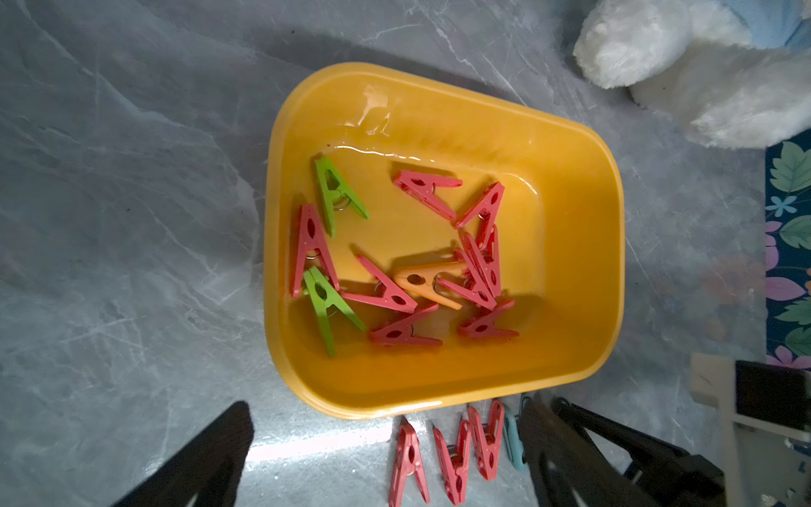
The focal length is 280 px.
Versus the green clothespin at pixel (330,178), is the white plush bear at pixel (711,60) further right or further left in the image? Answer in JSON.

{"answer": "right"}

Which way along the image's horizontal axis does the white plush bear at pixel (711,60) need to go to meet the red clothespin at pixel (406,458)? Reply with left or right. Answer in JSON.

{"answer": "left"}

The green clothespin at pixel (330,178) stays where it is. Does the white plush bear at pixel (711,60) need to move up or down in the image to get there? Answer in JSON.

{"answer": "down"}

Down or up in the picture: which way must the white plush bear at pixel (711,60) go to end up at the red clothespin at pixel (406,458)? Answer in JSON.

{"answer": "down"}

